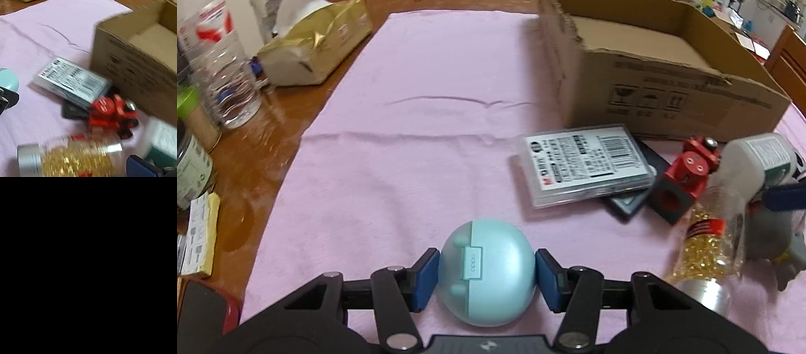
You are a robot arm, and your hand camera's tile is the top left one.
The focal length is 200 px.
Is the distance from the camera to pixel (x=80, y=89) smaller than the distance from the camera to the white bottle located at (x=174, y=142)?
No
Pick the nearer of pixel (x=141, y=7) and pixel (x=100, y=2). Answer in a sentence.
That's pixel (x=141, y=7).
Who's farther from the camera here, pixel (x=140, y=166) or pixel (x=72, y=104)? Tell me briefly.
Pixel (x=72, y=104).
